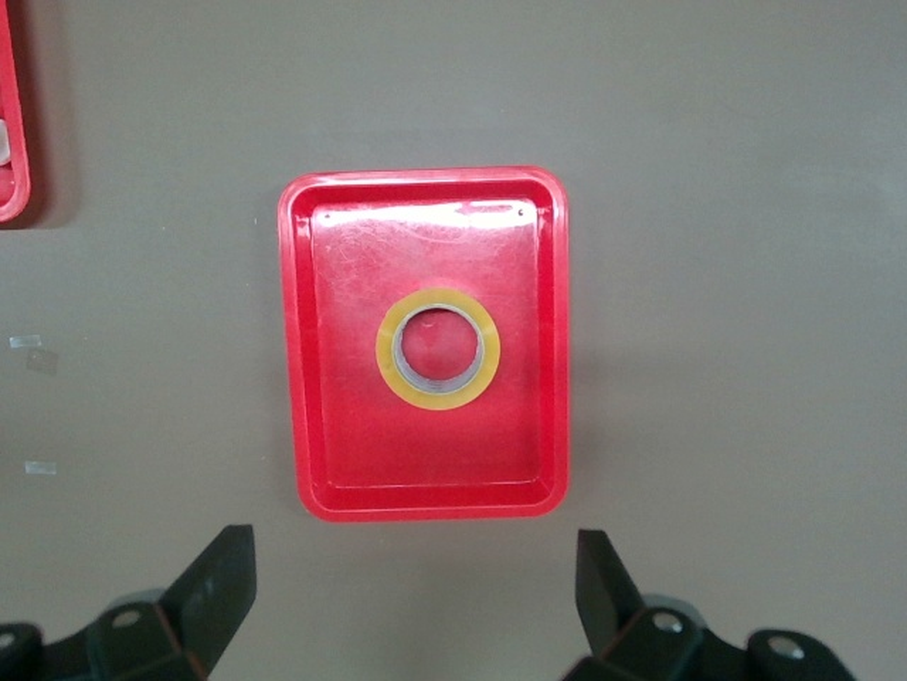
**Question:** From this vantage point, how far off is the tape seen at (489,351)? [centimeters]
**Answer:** 49.7

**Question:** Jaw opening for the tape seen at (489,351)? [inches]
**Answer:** 4.3

